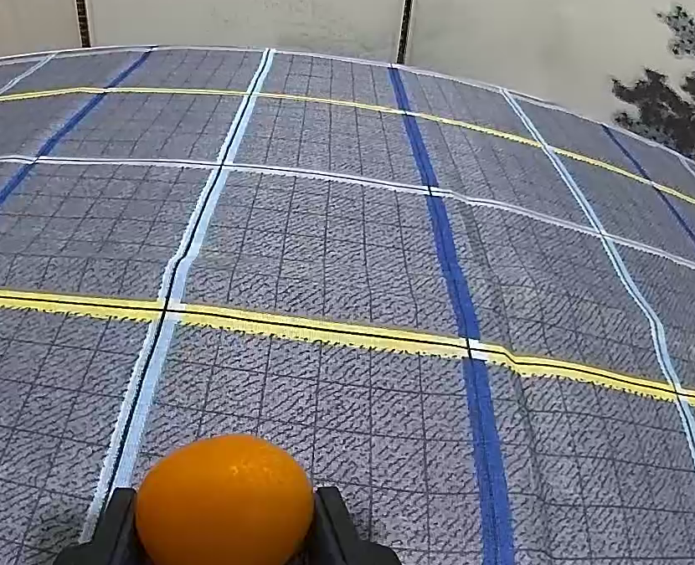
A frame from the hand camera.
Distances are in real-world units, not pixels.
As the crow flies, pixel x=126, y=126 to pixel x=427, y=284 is 197 millimeters.
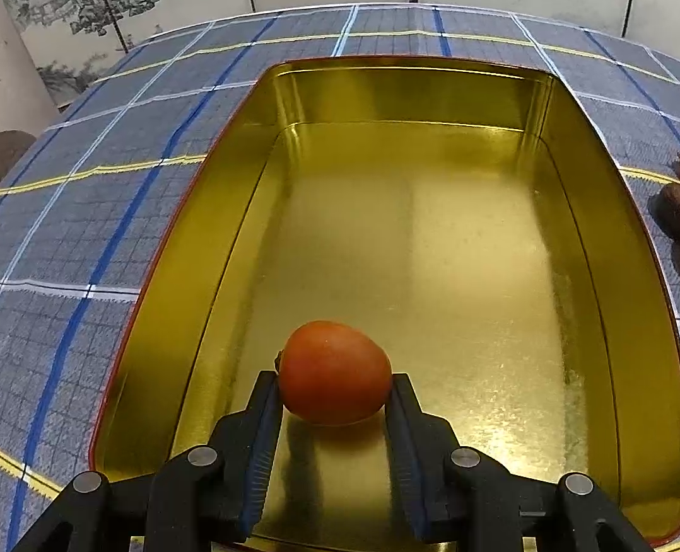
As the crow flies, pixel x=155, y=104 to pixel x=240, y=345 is 279 millimeters.
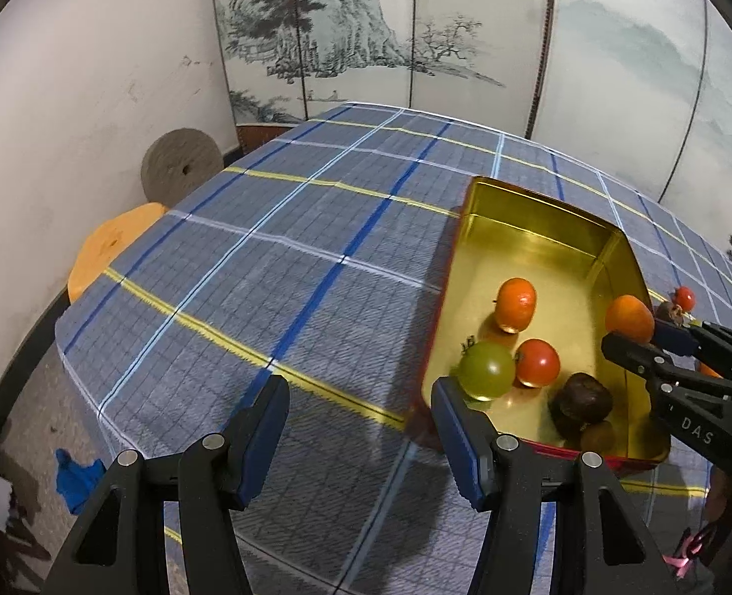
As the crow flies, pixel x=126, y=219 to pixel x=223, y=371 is 709 millimeters.
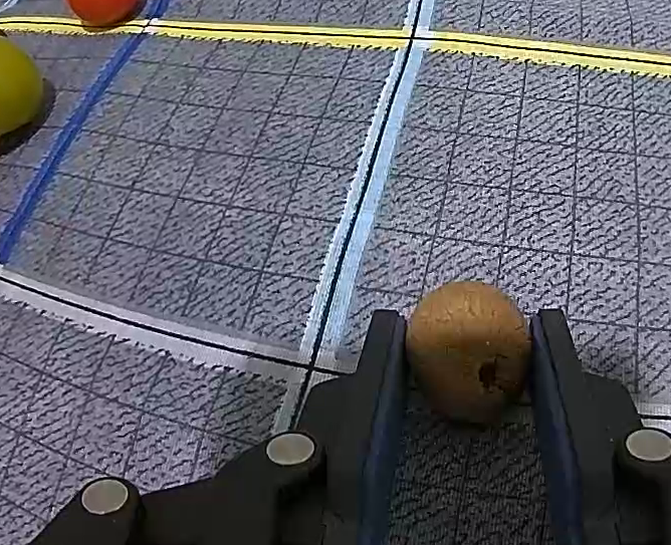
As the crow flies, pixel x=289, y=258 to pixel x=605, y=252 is 75 millimeters.
